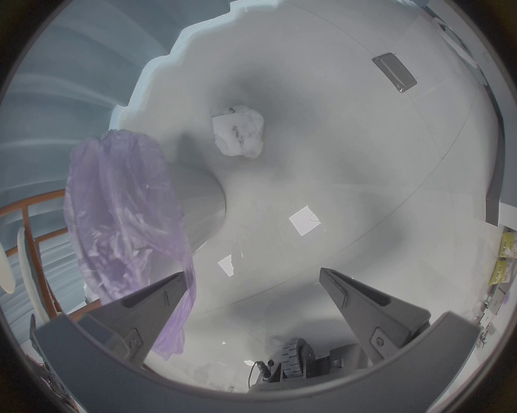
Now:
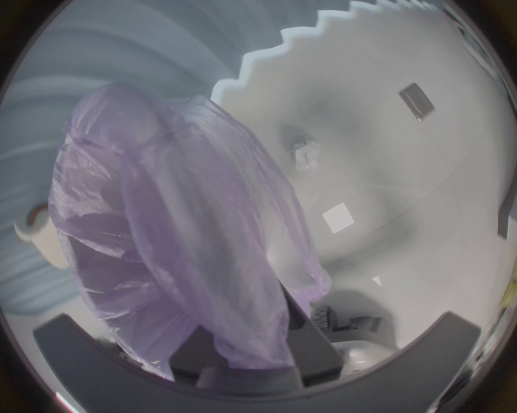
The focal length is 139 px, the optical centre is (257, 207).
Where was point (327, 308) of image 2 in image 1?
[298, 343]
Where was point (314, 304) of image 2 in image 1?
[279, 338]
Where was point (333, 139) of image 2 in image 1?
[284, 109]
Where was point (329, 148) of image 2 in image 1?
[279, 122]
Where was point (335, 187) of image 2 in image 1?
[290, 180]
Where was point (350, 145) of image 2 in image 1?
[310, 117]
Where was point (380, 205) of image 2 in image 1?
[361, 203]
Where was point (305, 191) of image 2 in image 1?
[245, 190]
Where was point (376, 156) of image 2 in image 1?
[349, 130]
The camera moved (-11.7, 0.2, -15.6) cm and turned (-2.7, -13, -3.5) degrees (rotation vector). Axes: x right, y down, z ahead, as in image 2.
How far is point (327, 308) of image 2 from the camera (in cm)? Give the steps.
Same point in image 1: (298, 343)
Lens distortion: too large to triangulate
Depth by eye ≈ 44.6 cm
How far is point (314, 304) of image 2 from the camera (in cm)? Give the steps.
Same point in image 1: (279, 338)
Lens distortion: too large to triangulate
Depth by eye ≈ 51.3 cm
